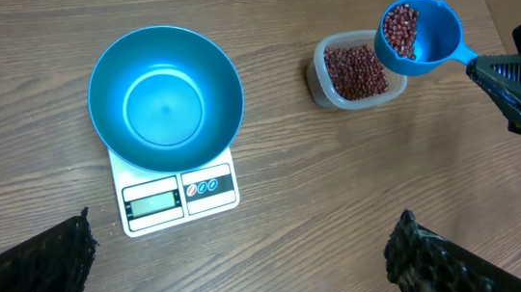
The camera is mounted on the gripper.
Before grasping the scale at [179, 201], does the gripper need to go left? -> Yes.
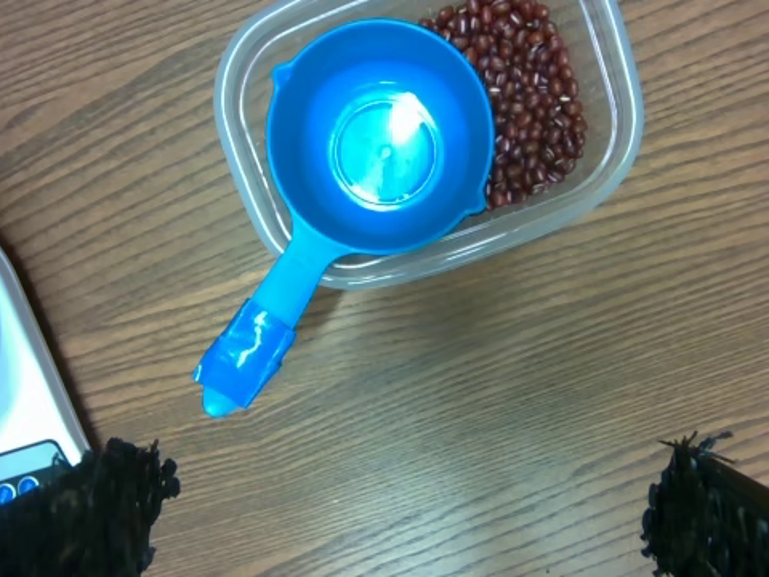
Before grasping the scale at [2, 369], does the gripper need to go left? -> Yes.
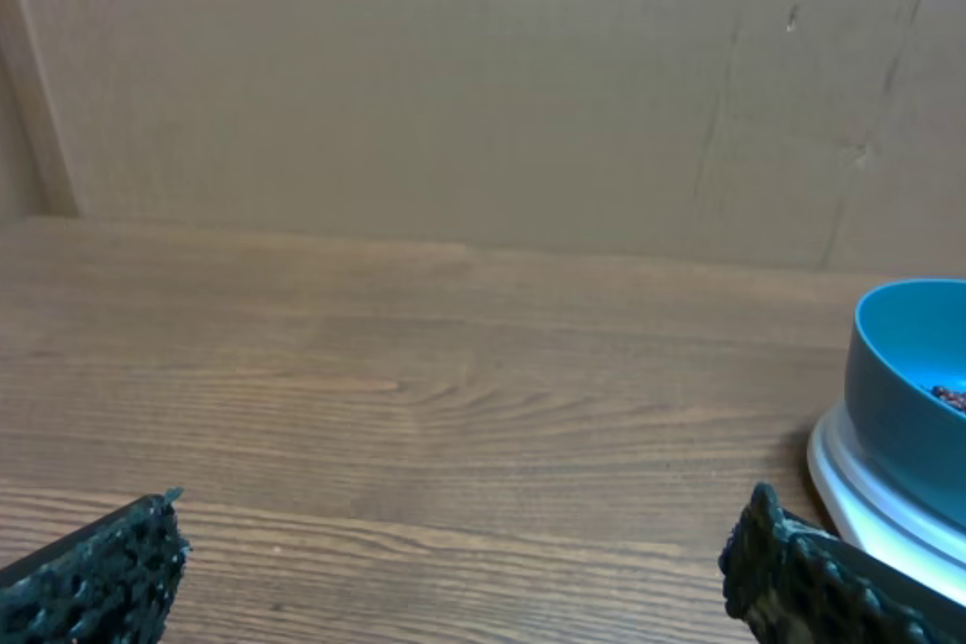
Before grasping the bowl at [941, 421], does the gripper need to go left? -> No.
